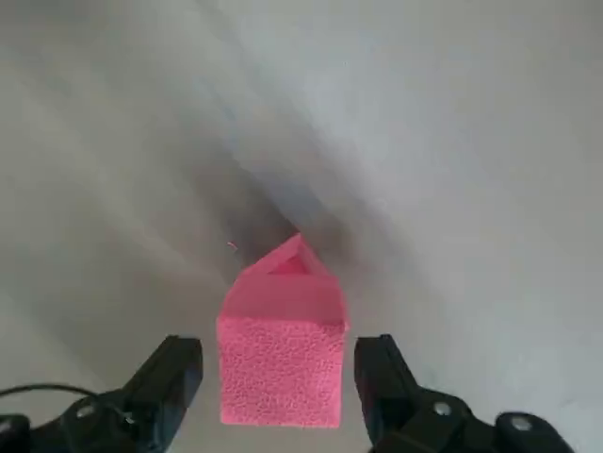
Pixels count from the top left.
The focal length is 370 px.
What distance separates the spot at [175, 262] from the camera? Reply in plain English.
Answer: It's about 0.293 m away.
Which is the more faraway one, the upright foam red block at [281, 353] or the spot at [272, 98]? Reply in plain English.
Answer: That would be the spot at [272, 98].
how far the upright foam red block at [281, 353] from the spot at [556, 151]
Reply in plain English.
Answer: Estimated: 0.244 m.
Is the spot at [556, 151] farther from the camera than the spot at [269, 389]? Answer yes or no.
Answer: yes
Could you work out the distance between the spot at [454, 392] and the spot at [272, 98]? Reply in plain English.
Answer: Just about 0.283 m.
